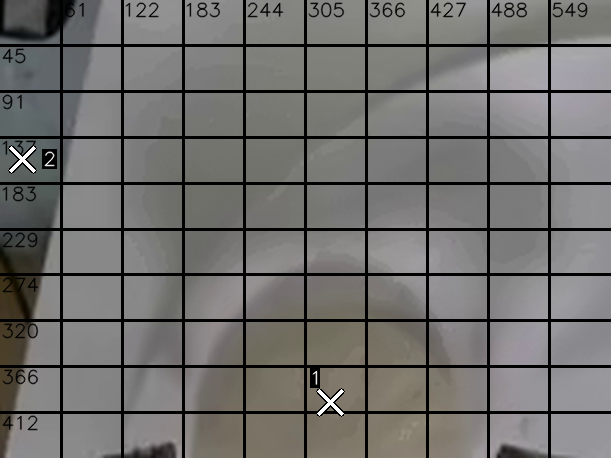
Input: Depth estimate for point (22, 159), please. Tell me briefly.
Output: About 848 mm from the camera.
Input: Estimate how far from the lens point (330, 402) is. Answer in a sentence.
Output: The camera is 224 mm from point (330, 402).
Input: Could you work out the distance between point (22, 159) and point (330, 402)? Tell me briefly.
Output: About 698 mm, straight-line.
